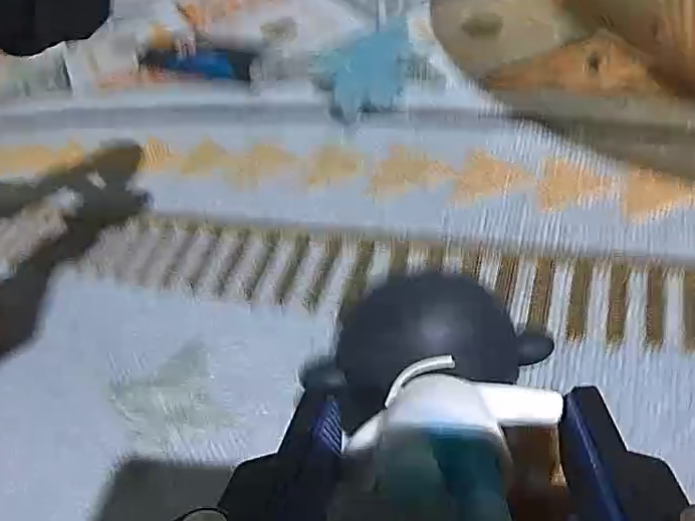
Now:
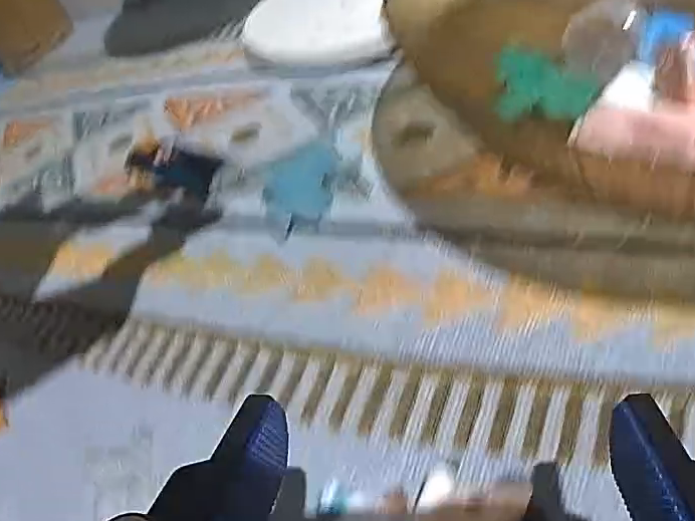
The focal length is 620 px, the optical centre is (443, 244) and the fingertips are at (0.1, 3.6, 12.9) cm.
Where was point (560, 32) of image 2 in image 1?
out of view
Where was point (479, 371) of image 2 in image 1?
[618, 260]
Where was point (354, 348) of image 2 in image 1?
[463, 239]
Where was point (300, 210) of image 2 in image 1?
[369, 96]
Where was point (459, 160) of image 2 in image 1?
[539, 53]
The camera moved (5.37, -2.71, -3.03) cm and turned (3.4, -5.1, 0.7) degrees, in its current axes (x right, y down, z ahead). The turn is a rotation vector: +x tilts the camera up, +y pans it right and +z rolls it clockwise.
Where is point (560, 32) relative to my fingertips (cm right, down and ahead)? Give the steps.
In image 1: out of view, so can't triangulate
Estimated depth ~ 31.8 cm
Right of the camera ~ 6.4 cm
Down from the camera ~ -11.5 cm
From the fingertips = (right, down, depth) - fingertips = (6.4, -11.5, 31.8) - (0.1, 3.6, 12.9) = (6.3, -15.1, 18.9) cm
Would the fingertips close on that exact spot? no
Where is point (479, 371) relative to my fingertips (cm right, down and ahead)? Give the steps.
In image 1: (618, 260)
Lens distortion: small
Corrected for the turn = (618, 260) rotated by (-3.4, 5.1, -0.7) degrees = (680, 295)
Shift in x = 680 - 479 = 201 px
Pixels from centre = 680 - 443 = 237 px
Depth = (focal length * move right - pixels from centre * move ahead) / shift = (620 * 5.37 - 237 * (-3.03)) / 201 = (3329.4 - (-718.11)) / 201 = 4047.51 / 201 = 20.1 cm
Right of the camera = (x - centre x) * depth / focal length = (479 - 443) * 20.1 / 620 = 1.2 cm
Down from the camera = (y - centre y) * depth / focal length = (371 - 244) * 20.1 / 620 = 4.1 cm
From the fingertips = (right, down, depth) - fingertips = (1.2, 4.1, 20.1) - (0.1, 3.6, 12.9) = (1.1, 0.5, 7.2) cm
Would the fingertips close on that exact spot? no
